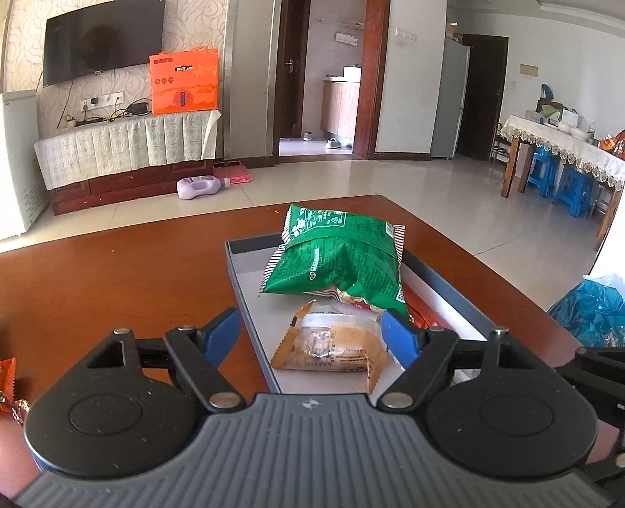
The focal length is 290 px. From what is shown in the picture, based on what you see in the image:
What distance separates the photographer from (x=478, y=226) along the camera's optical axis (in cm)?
154.1

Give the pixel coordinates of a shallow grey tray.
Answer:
(250, 297)

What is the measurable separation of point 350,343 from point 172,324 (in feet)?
0.484

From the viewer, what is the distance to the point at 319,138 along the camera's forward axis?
138.66 inches

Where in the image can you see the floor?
(202, 207)

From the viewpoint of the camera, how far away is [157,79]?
1246 mm

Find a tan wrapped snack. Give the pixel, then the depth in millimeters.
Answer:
[332, 344], 174 millimeters

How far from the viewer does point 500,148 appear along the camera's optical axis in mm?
3468

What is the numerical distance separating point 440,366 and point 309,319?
0.440 ft

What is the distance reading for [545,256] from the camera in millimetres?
1306

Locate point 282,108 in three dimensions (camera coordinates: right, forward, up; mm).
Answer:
(-363, 3299, 1671)

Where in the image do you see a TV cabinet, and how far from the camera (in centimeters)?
(125, 156), 136.9 centimeters

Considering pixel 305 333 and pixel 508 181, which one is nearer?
pixel 305 333

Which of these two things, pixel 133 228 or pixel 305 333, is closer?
pixel 305 333

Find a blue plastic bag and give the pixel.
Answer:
[594, 313]

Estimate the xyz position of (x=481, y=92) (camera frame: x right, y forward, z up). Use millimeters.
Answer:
(2593, 3467, 2320)

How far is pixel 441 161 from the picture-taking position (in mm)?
3041

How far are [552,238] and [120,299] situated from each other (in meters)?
2.298

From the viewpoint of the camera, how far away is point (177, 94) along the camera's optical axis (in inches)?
53.08

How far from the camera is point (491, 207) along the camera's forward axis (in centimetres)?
188.3

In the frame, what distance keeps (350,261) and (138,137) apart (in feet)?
5.346

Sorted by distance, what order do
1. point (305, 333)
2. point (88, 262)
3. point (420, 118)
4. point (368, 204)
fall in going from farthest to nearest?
point (420, 118), point (368, 204), point (88, 262), point (305, 333)

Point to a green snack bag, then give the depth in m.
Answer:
(340, 258), 0.218 m
